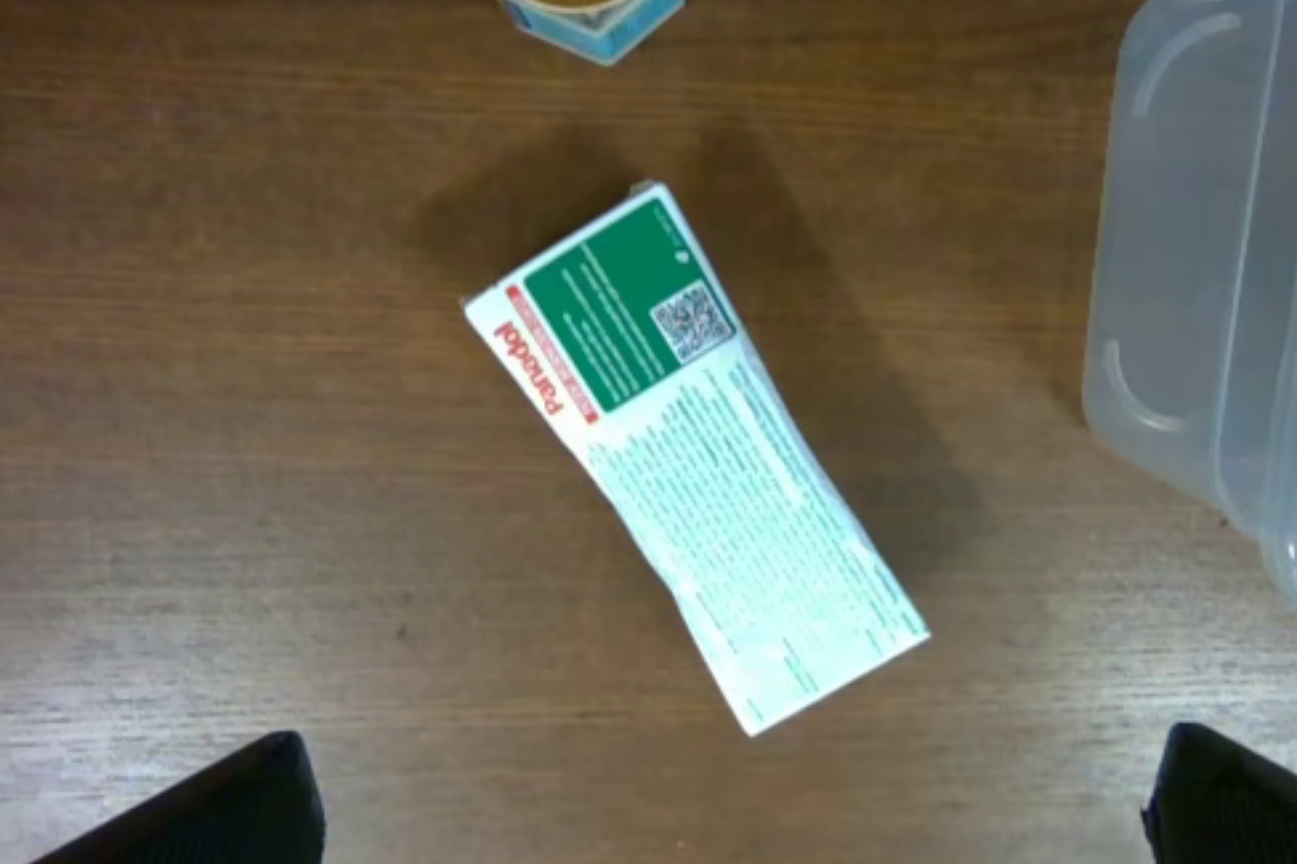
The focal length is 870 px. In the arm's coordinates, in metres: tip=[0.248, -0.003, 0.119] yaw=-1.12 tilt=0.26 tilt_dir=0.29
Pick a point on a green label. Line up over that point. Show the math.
Green label: at (625, 299)
Going straight down, the gripper lands at: (721, 530)
Gap right in the image: about -0.021 m
Gap up in the image: about 0.051 m
Image right, in the arm's axes = (cos(yaw), sin(yaw)) = (cos(-1.12), sin(-1.12)) = (0.436, -0.900)
Image up, in the arm's axes = (-sin(yaw), cos(yaw)) = (0.900, 0.436)
Move = gap right * image right + gap up * image up = -0.021 * (0.436, -0.900) + 0.051 * (0.900, 0.436) = (0.037, 0.041) m
Goal = tip + move = (0.248, -0.003) + (0.037, 0.041) = (0.285, 0.038) m
Distance to move = sqrt(0.037^2 + 0.041^2) = 0.055 m
Lined up to begin with (within 0.02 m)? 0.055 >= 0.02, so no
